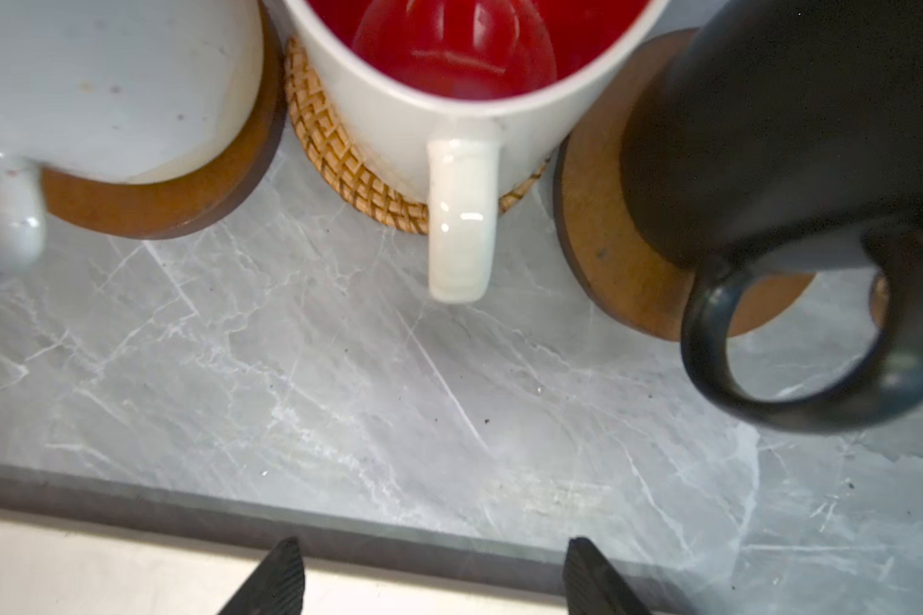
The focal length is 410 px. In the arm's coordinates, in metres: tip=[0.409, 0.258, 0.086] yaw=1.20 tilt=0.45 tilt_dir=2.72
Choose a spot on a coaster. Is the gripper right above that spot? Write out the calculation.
Coaster: pixel (323, 137)
Spot straight below the gripper: (441, 461)
Error right in the image ≈ -0.045 m
Error up in the image ≈ 0.117 m
Image right, in the arm's axes = (cos(yaw), sin(yaw)) = (cos(1.20), sin(1.20)) = (0.362, 0.932)
Image up, in the arm's axes = (-sin(yaw), cos(yaw)) = (-0.932, 0.362)
Move = error right × image right + error up × image up = -0.045 × (0.362, 0.932) + 0.117 × (-0.932, 0.362) = (-0.125, 0.000) m
New position = tip + move = (0.409, 0.258) + (-0.125, 0.000) = (0.284, 0.258) m
Length of the move = √((-0.125)² + 0.000²) = 0.125 m
Lined up (within 0.02 m)? 0.125 ≥ 0.02, so no
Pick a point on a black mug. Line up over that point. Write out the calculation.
Black mug: pixel (829, 137)
Spot straight below the gripper: (441, 461)
Error right in the image ≈ 0.073 m
Error up in the image ≈ 0.086 m
Image right, in the arm's axes = (cos(yaw), sin(yaw)) = (cos(1.20), sin(1.20)) = (0.362, 0.932)
Image up, in the arm's axes = (-sin(yaw), cos(yaw)) = (-0.932, 0.362)
Move = error right × image right + error up × image up = 0.073 × (0.362, 0.932) + 0.086 × (-0.932, 0.362) = (-0.054, 0.099) m
New position = tip + move = (0.409, 0.258) + (-0.054, 0.099) = (0.355, 0.357) m
Length of the move = √((-0.054)² + 0.099²) = 0.113 m
Lined up to begin with (within 0.02 m)? 0.113 ≥ 0.02, so no
